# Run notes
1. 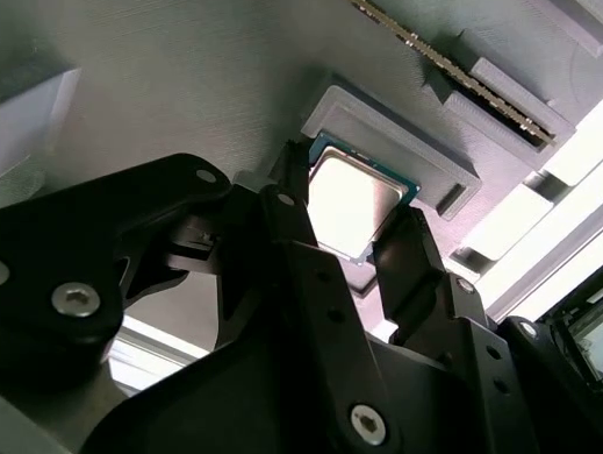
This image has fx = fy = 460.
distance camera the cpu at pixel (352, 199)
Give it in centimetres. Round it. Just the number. 15
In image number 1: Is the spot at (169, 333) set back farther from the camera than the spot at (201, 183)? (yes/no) Yes
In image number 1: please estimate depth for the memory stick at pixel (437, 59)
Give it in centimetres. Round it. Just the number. 11
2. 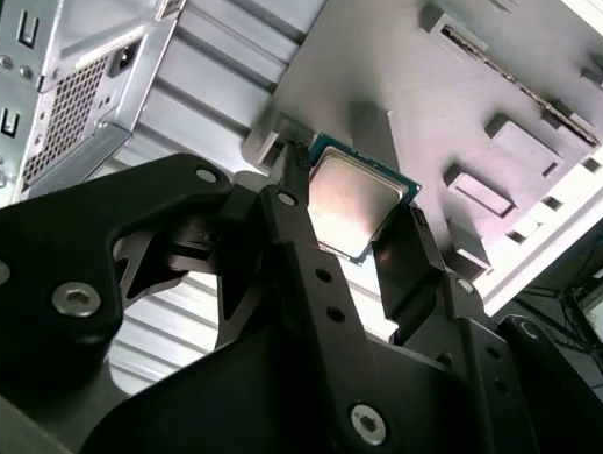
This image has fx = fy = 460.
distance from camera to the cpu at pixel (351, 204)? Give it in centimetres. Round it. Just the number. 15
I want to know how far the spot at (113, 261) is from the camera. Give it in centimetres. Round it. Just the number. 8
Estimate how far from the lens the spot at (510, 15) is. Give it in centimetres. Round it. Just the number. 29
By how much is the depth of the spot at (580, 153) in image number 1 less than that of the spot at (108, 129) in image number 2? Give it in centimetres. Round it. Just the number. 17
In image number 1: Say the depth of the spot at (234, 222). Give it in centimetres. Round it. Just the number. 11
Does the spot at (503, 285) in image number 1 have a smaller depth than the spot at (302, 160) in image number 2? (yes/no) No
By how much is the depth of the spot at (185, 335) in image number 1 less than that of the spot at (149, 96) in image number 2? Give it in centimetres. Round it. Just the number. 13
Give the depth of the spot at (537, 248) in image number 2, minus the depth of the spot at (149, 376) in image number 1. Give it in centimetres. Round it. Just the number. 15
